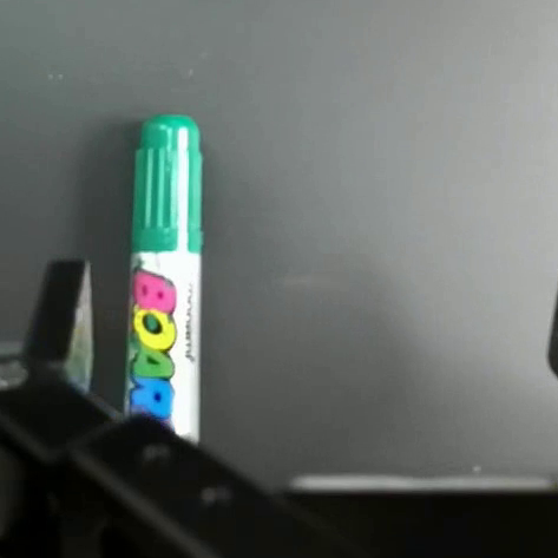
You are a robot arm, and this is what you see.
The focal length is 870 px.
gripper aperture needed for the ribbed green cap in metres? Number only. -> 0.016
Can u tell how long the ribbed green cap is
(in metres) Number only. -> 0.033
Give the depth of the marker relative to the camera. (in metres) Number only. -> 0.203
